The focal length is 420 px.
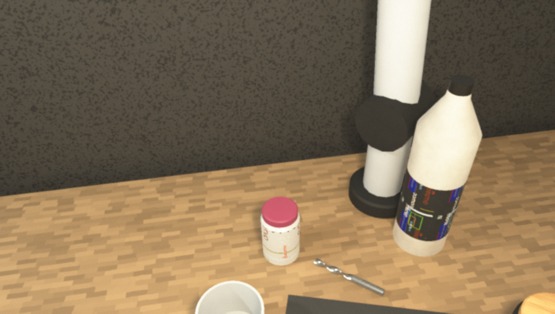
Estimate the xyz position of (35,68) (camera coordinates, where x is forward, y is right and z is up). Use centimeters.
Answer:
(73.5, -42.7, 15.6)

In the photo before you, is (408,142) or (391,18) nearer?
(391,18)

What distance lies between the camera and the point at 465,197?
81.1cm

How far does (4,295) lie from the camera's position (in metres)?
0.669

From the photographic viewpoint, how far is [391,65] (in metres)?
0.613

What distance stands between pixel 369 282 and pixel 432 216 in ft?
0.468

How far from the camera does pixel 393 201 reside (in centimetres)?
76.0

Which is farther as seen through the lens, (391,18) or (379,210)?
(379,210)

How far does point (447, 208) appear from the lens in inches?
24.93

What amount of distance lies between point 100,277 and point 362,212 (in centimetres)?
47.2

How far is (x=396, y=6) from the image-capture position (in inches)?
22.15

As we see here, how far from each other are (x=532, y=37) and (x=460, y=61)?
0.151 meters

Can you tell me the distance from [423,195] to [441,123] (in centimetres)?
12.3

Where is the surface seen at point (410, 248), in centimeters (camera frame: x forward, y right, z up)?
(70.5, 22.4, -15.5)

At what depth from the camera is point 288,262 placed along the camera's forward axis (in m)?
0.691

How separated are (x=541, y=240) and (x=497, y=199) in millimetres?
106

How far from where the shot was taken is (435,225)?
25.79 inches

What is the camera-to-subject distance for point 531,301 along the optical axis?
49.2 cm

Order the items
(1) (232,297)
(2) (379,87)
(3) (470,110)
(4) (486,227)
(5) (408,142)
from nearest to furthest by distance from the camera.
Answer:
1. (3) (470,110)
2. (1) (232,297)
3. (2) (379,87)
4. (5) (408,142)
5. (4) (486,227)

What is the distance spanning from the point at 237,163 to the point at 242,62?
9.70 inches

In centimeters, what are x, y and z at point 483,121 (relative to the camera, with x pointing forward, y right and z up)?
(97.6, 48.3, 8.4)

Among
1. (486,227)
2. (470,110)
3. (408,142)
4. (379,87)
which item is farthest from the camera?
(486,227)
